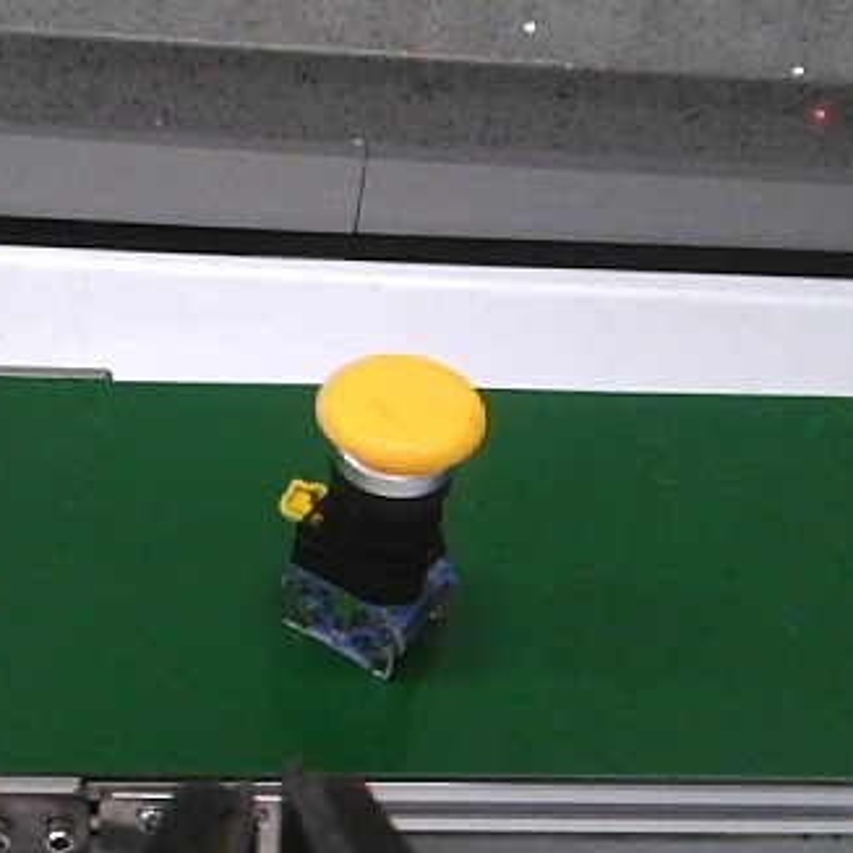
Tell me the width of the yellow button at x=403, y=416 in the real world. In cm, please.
3.7 centimeters.
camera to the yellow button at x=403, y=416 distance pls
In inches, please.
11.0 inches.
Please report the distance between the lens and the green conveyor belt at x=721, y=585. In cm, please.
35.7 centimeters.
